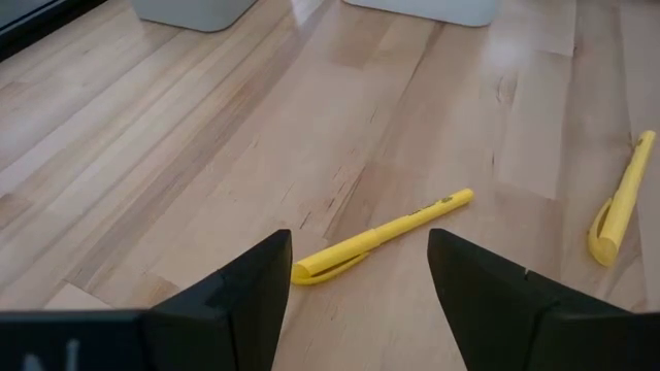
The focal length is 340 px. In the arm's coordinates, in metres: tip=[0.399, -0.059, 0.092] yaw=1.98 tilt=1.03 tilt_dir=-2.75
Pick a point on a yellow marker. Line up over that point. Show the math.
Yellow marker: pixel (382, 236)
Going straight down, the gripper lands at: (346, 332)
Offset right in the image: about 0.023 m
Offset up in the image: about 0.056 m
Image right, in the arm's axes = (cos(yaw), sin(yaw)) = (cos(1.98), sin(1.98)) = (-0.398, 0.917)
Image up, in the arm's axes = (-sin(yaw), cos(yaw)) = (-0.917, -0.398)
Move = offset right * image right + offset up * image up = 0.023 * (-0.398, 0.917) + 0.056 * (-0.917, -0.398) = (-0.061, -0.001) m
Goal = tip + move = (0.399, -0.059) + (-0.061, -0.001) = (0.338, -0.060) m
Distance to move = sqrt((-0.061)^2 + (-0.001)^2) = 0.061 m
Lined up to begin with (within 0.02 m)? 0.061 >= 0.02, so no
